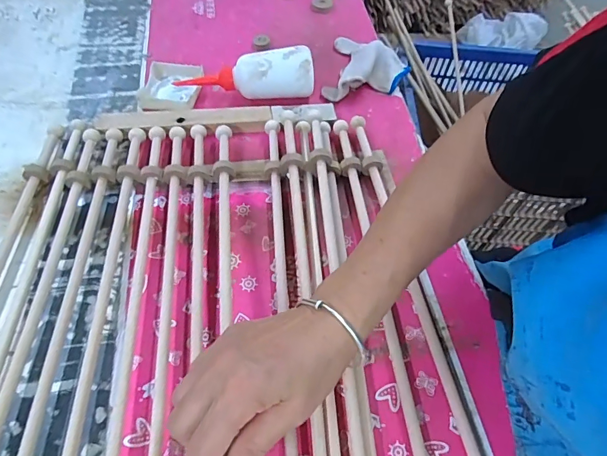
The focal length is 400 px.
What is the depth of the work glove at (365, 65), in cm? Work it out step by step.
Endpoints: (321, 94), (409, 68)
Actual size ≈ 12.6 cm
Size in pixels = √((409 − 321)² + (94 − 68)²) = 92 px
Depth = focal length × actual size / size in pixels = 400 × 12.6 / 92 = 54.8 cm
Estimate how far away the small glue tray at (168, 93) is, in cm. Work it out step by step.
Endpoints: (138, 90), (200, 89)
Actual size ≈ 8.1 cm
Size in pixels = √((200 − 138)² + (90 − 89)²) = 62 px
Depth = focal length × actual size / size in pixels = 400 × 8.1 / 62 = 52.3 cm
